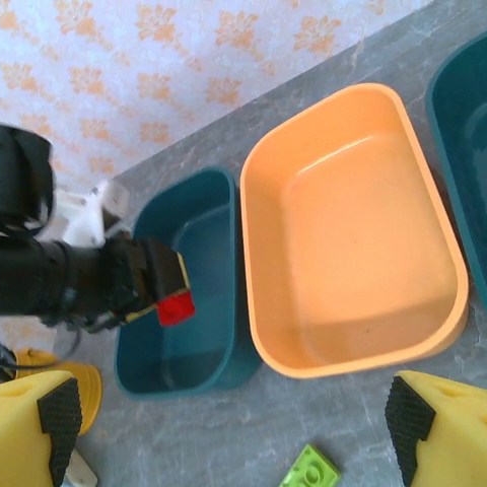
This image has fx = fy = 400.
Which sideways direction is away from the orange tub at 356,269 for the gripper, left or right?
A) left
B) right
A
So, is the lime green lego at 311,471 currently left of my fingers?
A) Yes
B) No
B
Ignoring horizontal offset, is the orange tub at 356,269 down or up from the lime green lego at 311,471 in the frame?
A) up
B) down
A
